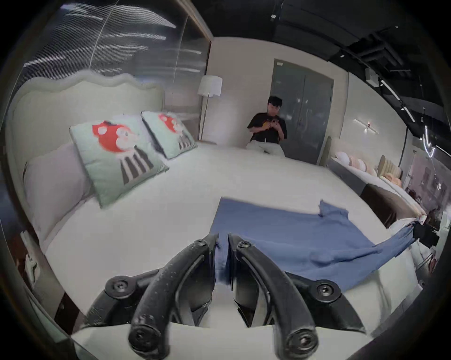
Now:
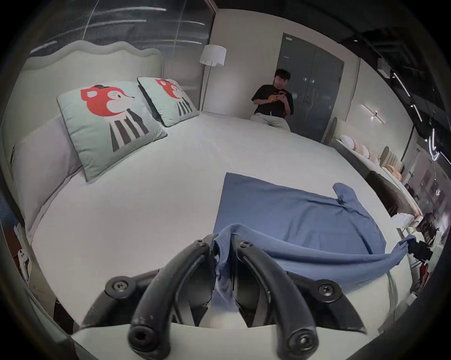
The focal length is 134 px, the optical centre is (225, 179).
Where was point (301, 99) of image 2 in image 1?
[295, 120]
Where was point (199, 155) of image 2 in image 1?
[197, 187]
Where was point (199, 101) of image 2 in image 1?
[199, 130]
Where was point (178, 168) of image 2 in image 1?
[179, 199]
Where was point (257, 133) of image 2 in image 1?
[250, 162]
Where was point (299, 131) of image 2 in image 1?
[294, 154]
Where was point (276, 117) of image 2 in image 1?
[270, 143]
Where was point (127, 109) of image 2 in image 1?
[134, 146]
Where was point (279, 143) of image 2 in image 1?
[270, 171]
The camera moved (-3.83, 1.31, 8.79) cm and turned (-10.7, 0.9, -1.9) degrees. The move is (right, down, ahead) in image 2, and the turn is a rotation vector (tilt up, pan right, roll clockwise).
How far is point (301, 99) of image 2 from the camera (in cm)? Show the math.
Match in image 1: (295, 120)
Lens distortion: too large to triangulate
Depth by eye ~ 211.8 cm
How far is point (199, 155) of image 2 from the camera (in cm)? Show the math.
Match in image 1: (197, 187)
Lens distortion: small
Without the rotation = (197, 187) rotated by (10.7, -0.9, 1.9) degrees = (195, 161)
Disparity in y = 161 - 155 = 6 px, too small to triangulate
Depth by eye ~ 48.4 cm
